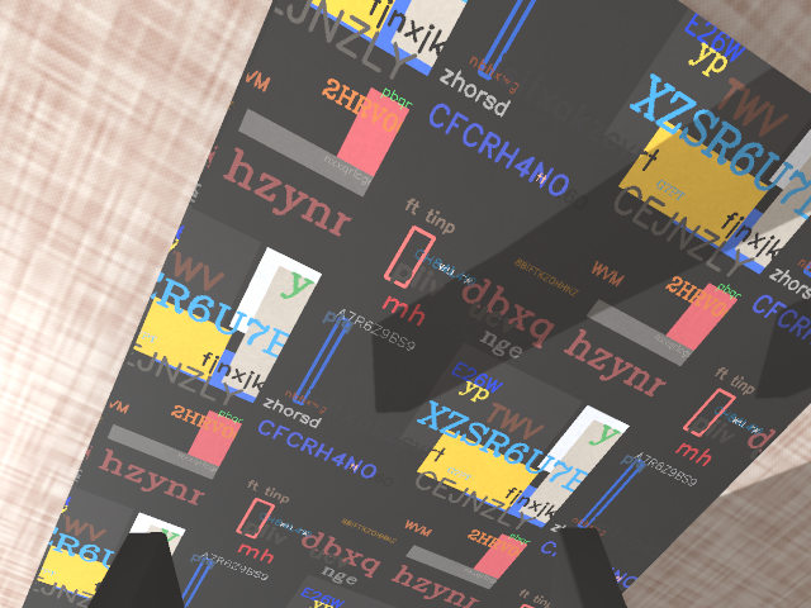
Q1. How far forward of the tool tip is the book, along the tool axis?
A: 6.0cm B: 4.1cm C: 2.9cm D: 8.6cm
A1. C

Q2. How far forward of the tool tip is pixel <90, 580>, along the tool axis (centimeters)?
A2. 2.7cm

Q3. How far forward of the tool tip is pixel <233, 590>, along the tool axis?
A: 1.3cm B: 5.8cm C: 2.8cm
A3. C

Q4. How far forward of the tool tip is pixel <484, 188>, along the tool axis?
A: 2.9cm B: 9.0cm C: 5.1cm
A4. A

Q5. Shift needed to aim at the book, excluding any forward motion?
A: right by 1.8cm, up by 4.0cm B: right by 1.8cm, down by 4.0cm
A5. A

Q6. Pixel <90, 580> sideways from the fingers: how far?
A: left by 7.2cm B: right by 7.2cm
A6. A

